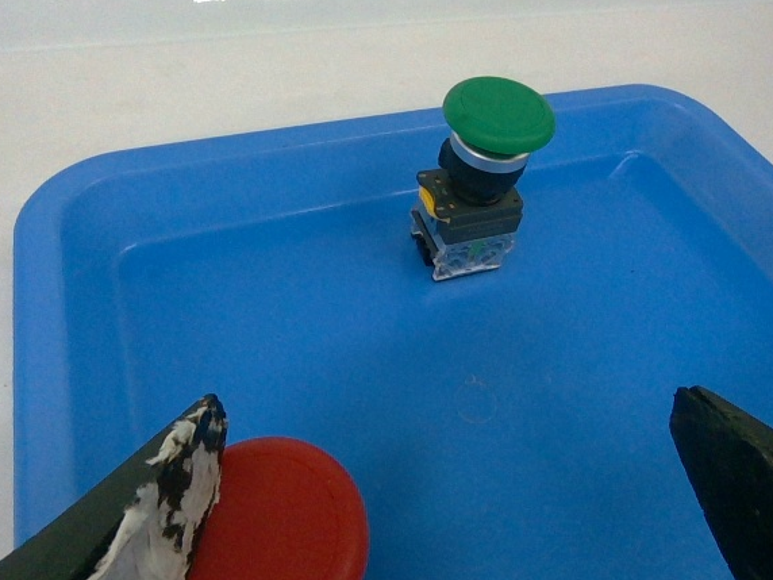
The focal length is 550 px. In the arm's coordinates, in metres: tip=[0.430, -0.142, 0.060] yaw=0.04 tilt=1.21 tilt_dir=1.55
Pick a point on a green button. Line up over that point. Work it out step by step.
Green button: at (496, 114)
Where the gripper would land: (395, 533)
Gap right in the image ≈ 0.024 m
Gap up in the image ≈ 0.110 m
Image right, in the arm's axes = (cos(yaw), sin(yaw)) = (cos(0.04), sin(0.04)) = (0.999, 0.040)
Image up, in the arm's axes = (-sin(yaw), cos(yaw)) = (-0.040, 0.999)
Move = gap right × image right + gap up × image up = 0.024 × (0.999, 0.040) + 0.110 × (-0.040, 0.999) = (0.020, 0.111) m
Goal = tip + move = (0.430, -0.142) + (0.020, 0.111) = (0.450, -0.031) m
Length of the move = √(0.020² + 0.111²) = 0.113 m
Already lined up (within 0.02 m)? 0.113 ≥ 0.02, so no
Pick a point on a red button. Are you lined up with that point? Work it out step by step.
Red button: at (287, 533)
Where the gripper would land: (395, 533)
Gap right in the image ≈ -0.028 m
Gap up in the image ≈ -0.019 m
Image right, in the arm's axes = (cos(yaw), sin(yaw)) = (cos(0.04), sin(0.04)) = (0.999, 0.040)
Image up, in the arm's axes = (-sin(yaw), cos(yaw)) = (-0.040, 0.999)
Move = gap right × image right + gap up × image up = -0.028 × (0.999, 0.040) + (-0.019) × (-0.040, 0.999) = (-0.027, -0.020) m
Goal = tip + move = (0.430, -0.142) + (-0.027, -0.020) = (0.403, -0.162) m
Length of the move = √((-0.027)² + (-0.020)²) = 0.034 m
Lined up (within 0.02 m)? 0.034 ≥ 0.02, so no
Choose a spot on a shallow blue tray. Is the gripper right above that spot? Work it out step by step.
Shallow blue tray: at (493, 406)
Where the gripper would land: (395, 533)
Gap right in the image ≈ 0.037 m
Gap up in the image ≈ 0.045 m
Image right, in the arm's axes = (cos(yaw), sin(yaw)) = (cos(0.04), sin(0.04)) = (0.999, 0.040)
Image up, in the arm's axes = (-sin(yaw), cos(yaw)) = (-0.040, 0.999)
Move = gap right × image right + gap up × image up = 0.037 × (0.999, 0.040) + 0.045 × (-0.040, 0.999) = (0.035, 0.046) m
Goal = tip + move = (0.430, -0.142) + (0.035, 0.046) = (0.465, -0.096) m
Length of the move = √(0.035² + 0.046²) = 0.058 m
Lined up (within 0.02 m)? 0.058 ≥ 0.02, so no
